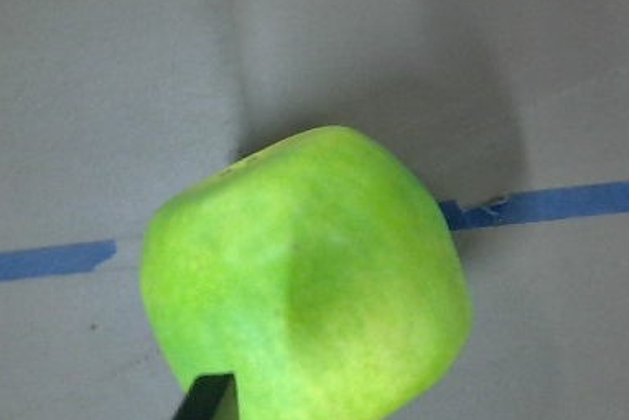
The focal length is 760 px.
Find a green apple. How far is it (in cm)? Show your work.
Location: (302, 270)
Endpoints: (170, 366), (442, 219)
Size in the image = √((442 - 170)² + (366 - 219)²) = 309 px
Real size ≈ 7.4 cm
Distance = focal length · real size / size in the image = 760 · 7.4 / 309 = 18.2 cm
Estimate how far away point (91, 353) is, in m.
0.252
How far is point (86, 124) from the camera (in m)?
0.236
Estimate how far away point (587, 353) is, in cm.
24.2
